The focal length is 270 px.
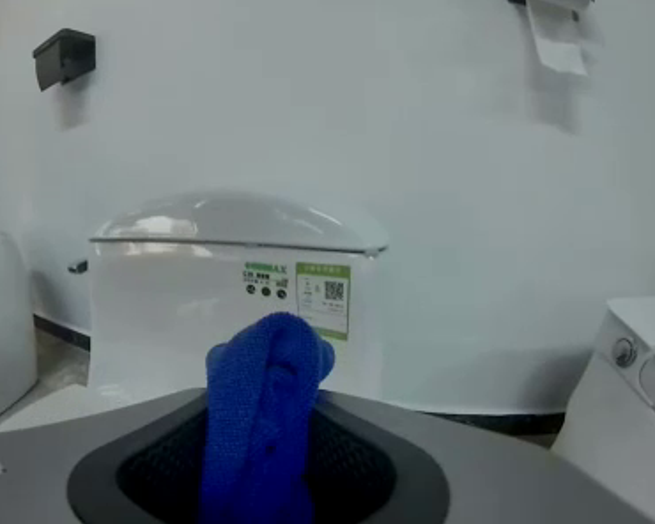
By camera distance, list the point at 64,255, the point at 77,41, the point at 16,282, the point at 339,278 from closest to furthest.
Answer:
the point at 339,278 < the point at 77,41 < the point at 16,282 < the point at 64,255

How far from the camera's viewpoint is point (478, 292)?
54.7 cm

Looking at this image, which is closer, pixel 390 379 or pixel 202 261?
pixel 202 261

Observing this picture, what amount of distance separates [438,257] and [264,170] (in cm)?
38.7

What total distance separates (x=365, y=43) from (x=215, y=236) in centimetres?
44.6

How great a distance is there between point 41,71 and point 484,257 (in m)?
1.174

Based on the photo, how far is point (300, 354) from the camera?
0.311 feet

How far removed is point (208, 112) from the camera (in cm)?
47.3

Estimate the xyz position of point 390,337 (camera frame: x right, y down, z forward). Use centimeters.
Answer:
(14.4, 16.9, 60.3)

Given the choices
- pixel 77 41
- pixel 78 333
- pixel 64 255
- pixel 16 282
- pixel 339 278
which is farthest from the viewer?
pixel 78 333

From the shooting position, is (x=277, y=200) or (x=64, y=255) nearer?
(x=277, y=200)

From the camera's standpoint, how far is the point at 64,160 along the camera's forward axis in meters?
0.533

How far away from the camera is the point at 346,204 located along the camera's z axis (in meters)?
0.517

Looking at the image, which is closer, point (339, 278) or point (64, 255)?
point (339, 278)

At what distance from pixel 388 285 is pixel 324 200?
21.9 centimetres

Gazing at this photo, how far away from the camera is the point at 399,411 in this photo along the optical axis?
0.293 feet

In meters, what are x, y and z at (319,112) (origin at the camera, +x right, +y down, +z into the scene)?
(-0.006, -0.279, 0.461)

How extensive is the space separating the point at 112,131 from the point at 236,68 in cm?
38.2

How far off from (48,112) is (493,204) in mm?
1235

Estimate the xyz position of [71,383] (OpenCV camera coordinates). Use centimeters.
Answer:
(-89.4, 46.6, 63.9)

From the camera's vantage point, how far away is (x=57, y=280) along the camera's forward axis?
2.311 ft

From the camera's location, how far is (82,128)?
0.497 m

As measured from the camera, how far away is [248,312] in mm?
265
